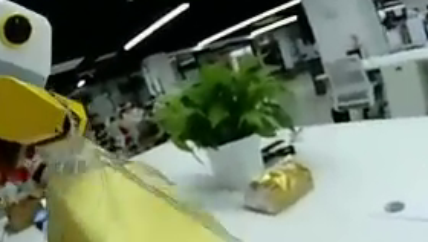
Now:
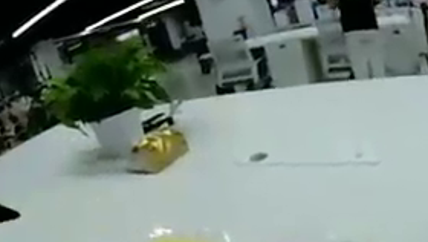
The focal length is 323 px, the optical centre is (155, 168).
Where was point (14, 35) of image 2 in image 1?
[126, 48]
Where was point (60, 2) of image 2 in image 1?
[171, 16]
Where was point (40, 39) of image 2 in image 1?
[152, 52]
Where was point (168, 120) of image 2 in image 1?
[290, 149]
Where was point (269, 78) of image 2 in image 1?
[385, 103]
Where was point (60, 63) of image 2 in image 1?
[173, 79]
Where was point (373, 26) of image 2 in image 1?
out of view
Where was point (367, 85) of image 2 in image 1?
out of view
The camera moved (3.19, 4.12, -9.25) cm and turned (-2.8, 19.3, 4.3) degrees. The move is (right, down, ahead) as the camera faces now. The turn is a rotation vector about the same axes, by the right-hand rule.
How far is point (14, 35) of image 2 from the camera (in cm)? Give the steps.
Same point in image 1: (126, 48)
Lens distortion: too large to triangulate
Depth ~ 504.2 cm
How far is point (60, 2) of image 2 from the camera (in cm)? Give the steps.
Same point in image 1: (171, 16)
Lens distortion: too large to triangulate
Depth ~ 482.5 cm
